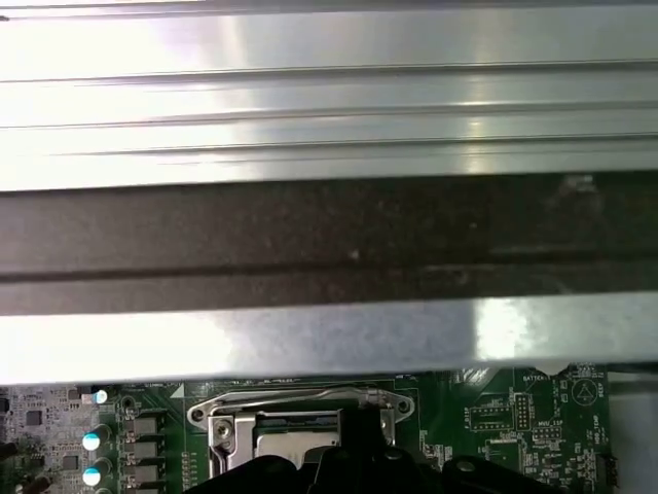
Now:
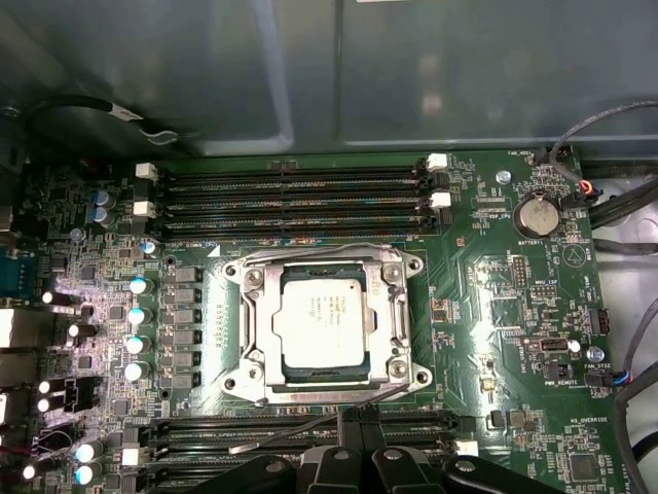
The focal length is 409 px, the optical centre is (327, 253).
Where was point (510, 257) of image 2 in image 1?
[512, 395]
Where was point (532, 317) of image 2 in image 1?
[531, 463]
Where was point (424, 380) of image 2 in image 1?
out of view
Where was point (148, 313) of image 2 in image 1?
[107, 464]
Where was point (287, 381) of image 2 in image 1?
out of view
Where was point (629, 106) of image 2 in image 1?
out of view
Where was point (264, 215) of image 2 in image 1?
hidden
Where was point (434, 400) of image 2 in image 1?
out of view
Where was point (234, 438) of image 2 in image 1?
out of view
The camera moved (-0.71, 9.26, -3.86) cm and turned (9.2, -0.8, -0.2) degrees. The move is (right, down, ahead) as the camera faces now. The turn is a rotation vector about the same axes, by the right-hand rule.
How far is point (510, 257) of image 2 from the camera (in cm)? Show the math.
In image 1: (512, 395)
Lens distortion: small
Corrected for the turn = (512, 395) rotated by (-9.2, 0.8, 0.2) degrees = (532, 476)
Parallax in y = 476 - 257 = 219 px
Pixels from centre = 476 - 253 = 223 px
Depth = (focal length * move down - pixels from centre * move ahead) / parallax = (409 * 9.26 - 223 * (-3.86)) / 219 = (3787.34 - (-860.78)) / 219 = 4648.12 / 219 = 21.2 cm
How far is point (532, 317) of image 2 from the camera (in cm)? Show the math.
In image 1: (531, 463)
Lens distortion: small
Corrected for the turn = (531, 463) rotated by (-9.2, 0.8, 0.2) degrees = (559, 557)
Parallax in y = 557 - 317 = 240 px
Pixels from centre = 557 - 253 = 304 px
Depth = (focal length * move down - pixels from centre * move ahead) / parallax = (409 * 9.26 - 304 * (-3.86)) / 240 = (3787.34 - (-1173.44)) / 240 = 4960.78 / 240 = 20.7 cm
